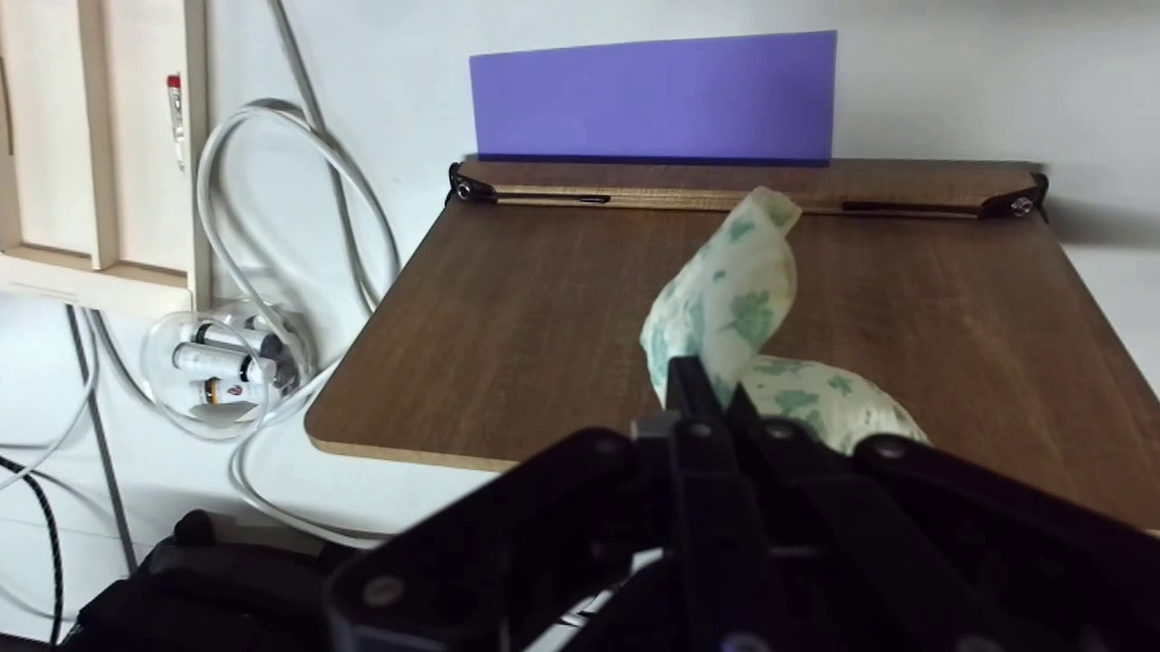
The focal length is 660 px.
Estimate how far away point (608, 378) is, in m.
0.340
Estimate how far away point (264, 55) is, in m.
0.528
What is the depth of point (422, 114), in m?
0.520
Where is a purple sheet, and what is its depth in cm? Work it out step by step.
Location: (702, 98)
Edges: (473, 96), (833, 96)
Size in pixels = 833 - 473 = 360 px
True size ≈ 26.1 cm
Distance from the camera = focal length * true size / size in pixels = 660 * 26.1 / 360 = 47.9 cm
